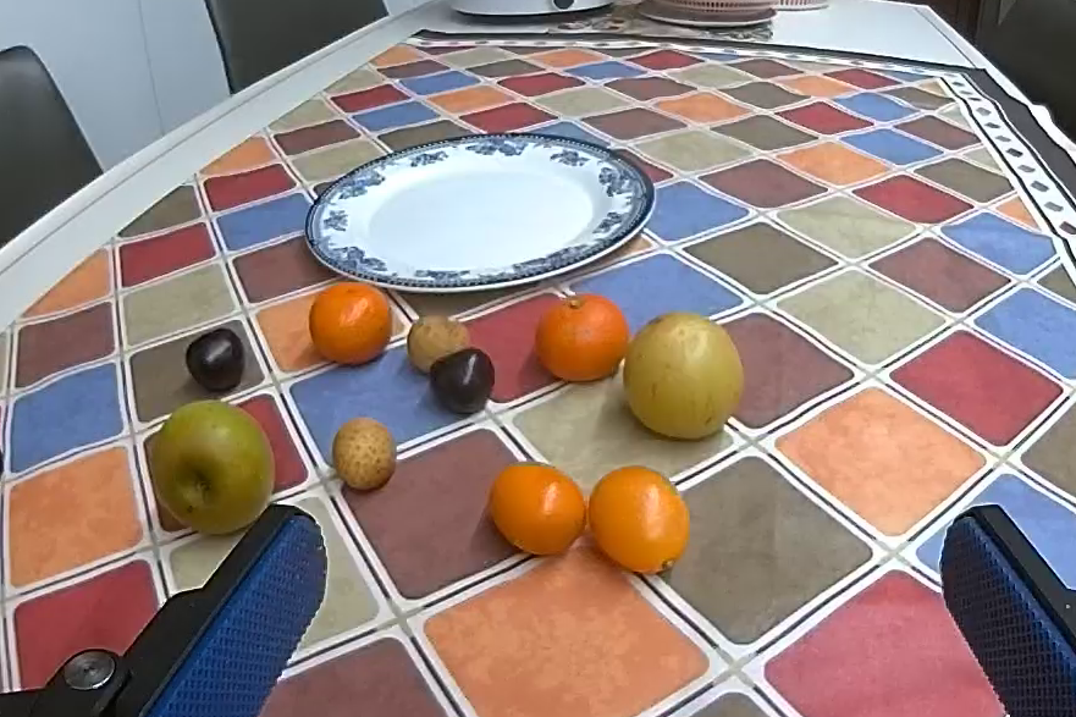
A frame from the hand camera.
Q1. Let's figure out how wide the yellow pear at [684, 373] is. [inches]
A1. 2 in.

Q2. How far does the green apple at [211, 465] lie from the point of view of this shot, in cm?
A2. 23 cm.

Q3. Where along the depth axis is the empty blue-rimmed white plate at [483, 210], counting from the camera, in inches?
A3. 19 in.

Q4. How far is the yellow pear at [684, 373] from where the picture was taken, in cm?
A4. 28 cm.

